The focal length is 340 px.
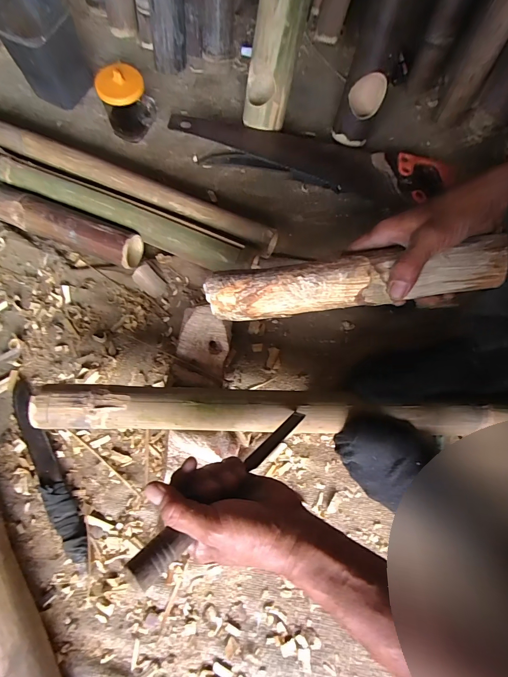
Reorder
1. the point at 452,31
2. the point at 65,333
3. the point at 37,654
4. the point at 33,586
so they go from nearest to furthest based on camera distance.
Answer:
1. the point at 37,654
2. the point at 33,586
3. the point at 65,333
4. the point at 452,31

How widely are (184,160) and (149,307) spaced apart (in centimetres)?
29.7

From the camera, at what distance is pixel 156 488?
275mm

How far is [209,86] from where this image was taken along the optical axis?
0.728 meters

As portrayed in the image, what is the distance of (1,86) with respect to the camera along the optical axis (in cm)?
68.3

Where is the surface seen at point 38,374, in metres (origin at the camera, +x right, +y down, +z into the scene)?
(-0.325, 0.055, 0.495)

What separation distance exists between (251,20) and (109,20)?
0.282 m

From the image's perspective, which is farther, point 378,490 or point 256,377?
point 256,377

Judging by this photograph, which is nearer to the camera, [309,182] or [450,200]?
[450,200]

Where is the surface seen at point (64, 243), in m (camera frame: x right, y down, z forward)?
(-0.307, -0.151, 0.549)

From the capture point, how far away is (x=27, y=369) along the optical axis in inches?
19.48

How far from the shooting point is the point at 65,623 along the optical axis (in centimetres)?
38.5

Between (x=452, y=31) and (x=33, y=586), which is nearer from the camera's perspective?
(x=33, y=586)

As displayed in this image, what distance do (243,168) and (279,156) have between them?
0.231 feet

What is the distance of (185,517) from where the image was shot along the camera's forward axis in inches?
10.29

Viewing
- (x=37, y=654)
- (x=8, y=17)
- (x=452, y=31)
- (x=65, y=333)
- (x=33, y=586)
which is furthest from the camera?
(x=452, y=31)

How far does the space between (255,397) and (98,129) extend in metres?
0.596

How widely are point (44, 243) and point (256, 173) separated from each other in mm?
385

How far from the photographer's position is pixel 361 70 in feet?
1.882

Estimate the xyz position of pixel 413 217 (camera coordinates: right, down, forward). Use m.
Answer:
(0.158, -0.118, 0.365)

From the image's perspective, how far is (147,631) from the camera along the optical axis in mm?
388

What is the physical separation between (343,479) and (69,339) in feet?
1.493

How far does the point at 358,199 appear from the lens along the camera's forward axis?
24.38 inches
